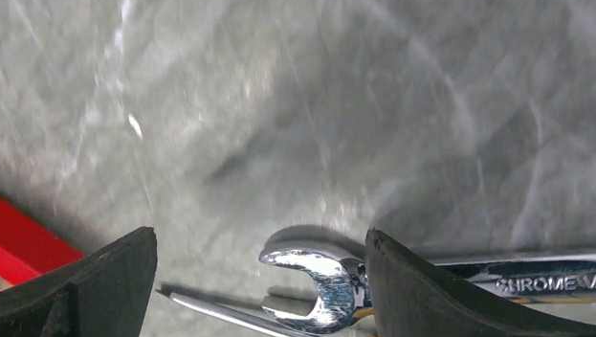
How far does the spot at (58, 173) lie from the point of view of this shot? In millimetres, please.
182 mm.

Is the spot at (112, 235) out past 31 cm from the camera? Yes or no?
No.

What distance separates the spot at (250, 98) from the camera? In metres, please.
0.144 m.

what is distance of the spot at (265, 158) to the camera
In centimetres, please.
15.2 cm.

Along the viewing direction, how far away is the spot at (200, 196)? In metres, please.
0.166 m.

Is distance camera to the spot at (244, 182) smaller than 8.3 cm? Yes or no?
No.

